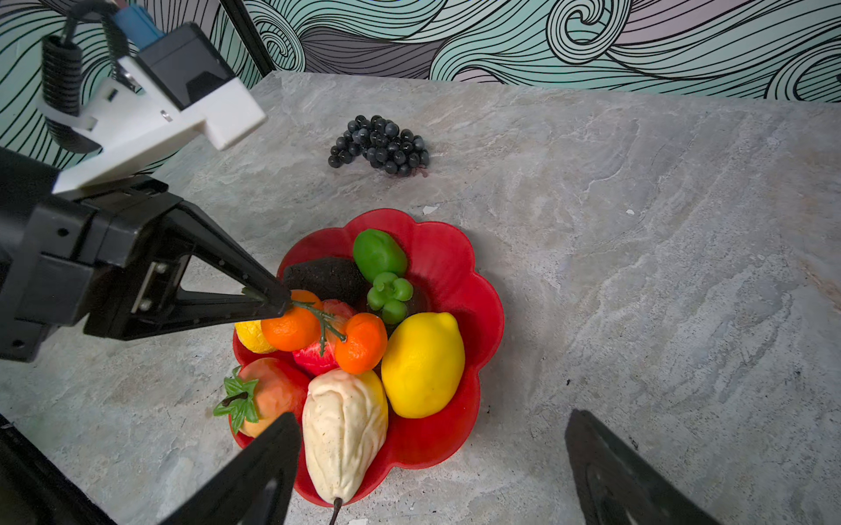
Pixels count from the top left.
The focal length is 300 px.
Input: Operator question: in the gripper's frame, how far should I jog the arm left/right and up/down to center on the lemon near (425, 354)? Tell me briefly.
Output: Move 0.1 inches left and 2.8 inches down.
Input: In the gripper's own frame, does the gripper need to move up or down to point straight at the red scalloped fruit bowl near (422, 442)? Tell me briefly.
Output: It's down in the gripper's frame.
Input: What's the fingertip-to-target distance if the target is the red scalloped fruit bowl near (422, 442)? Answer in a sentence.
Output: The red scalloped fruit bowl is located 6.0 inches from the end effector's fingertips.
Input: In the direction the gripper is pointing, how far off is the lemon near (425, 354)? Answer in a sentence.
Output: Only counting the approach direction, the lemon near (425, 354) is forward of the fingertip plane by 4.1 inches.
